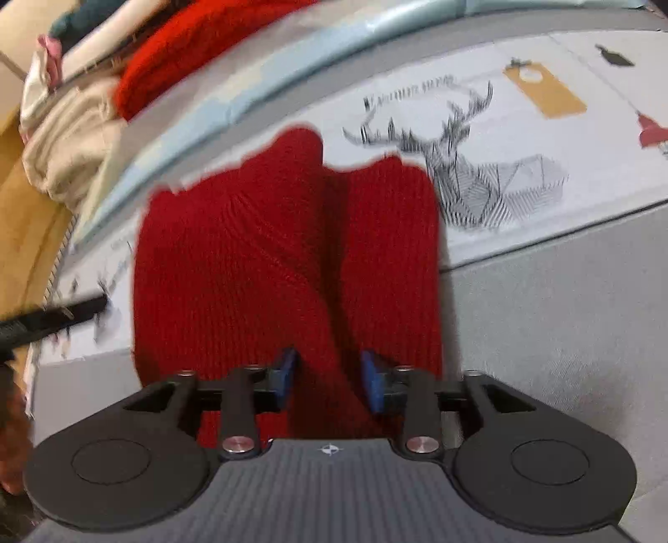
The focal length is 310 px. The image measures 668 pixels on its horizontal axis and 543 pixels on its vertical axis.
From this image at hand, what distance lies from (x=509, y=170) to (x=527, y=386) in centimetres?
17.9

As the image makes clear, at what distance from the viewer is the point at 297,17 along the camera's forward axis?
0.498 meters

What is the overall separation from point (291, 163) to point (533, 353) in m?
0.208

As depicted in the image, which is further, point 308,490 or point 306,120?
point 306,120

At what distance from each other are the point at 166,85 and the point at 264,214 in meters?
0.717

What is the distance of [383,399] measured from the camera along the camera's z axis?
0.086 meters

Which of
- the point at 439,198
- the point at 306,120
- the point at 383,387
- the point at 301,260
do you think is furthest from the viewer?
the point at 306,120

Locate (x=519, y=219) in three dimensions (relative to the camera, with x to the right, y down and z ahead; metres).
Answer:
(0.145, -0.048, 0.210)

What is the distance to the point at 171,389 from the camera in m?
0.079

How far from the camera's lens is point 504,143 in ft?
0.794

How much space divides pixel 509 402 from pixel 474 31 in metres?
0.529

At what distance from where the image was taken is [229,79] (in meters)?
0.600

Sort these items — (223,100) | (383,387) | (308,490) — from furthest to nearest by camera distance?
(223,100), (383,387), (308,490)

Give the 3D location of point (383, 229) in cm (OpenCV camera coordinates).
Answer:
(3.7, -4.0, 23.2)

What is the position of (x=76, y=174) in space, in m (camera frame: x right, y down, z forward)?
(-0.911, -0.380, 0.774)

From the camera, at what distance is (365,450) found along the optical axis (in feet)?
0.184

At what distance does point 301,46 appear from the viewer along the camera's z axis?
51.6 centimetres

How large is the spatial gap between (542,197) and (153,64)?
828 mm

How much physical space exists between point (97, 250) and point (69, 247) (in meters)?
0.400

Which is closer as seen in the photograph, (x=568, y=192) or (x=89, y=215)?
(x=568, y=192)

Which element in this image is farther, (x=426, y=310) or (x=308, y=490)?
(x=426, y=310)

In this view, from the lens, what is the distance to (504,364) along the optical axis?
17.9 centimetres

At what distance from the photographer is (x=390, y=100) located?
34.2 centimetres
